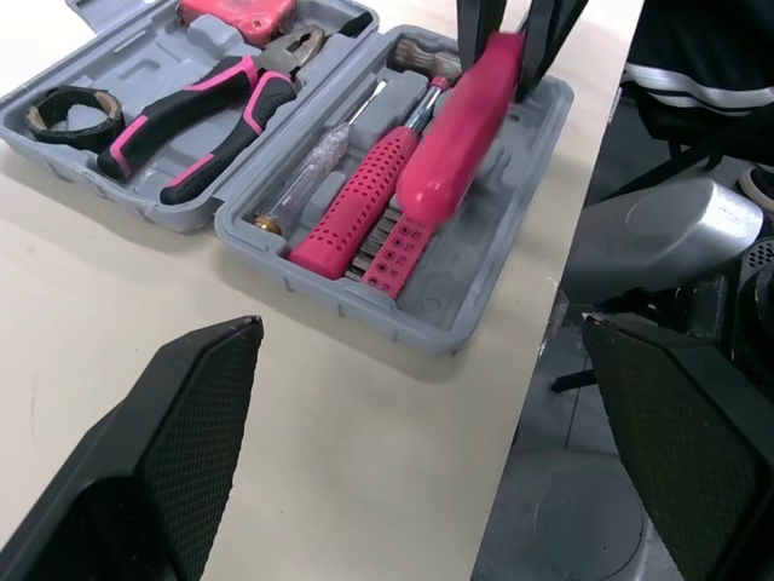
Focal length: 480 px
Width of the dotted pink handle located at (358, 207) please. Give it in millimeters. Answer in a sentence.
The dotted pink handle located at (358, 207) is approximately 22 millimeters in width.
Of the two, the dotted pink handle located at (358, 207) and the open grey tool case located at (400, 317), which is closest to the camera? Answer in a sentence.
From the camera's viewpoint, the closer of the dotted pink handle located at (358, 207) and the open grey tool case located at (400, 317) is the open grey tool case.
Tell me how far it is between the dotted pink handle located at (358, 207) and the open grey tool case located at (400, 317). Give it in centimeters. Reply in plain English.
Straight-line distance, the dotted pink handle located at (358, 207) to the open grey tool case located at (400, 317): 6.0 centimeters.
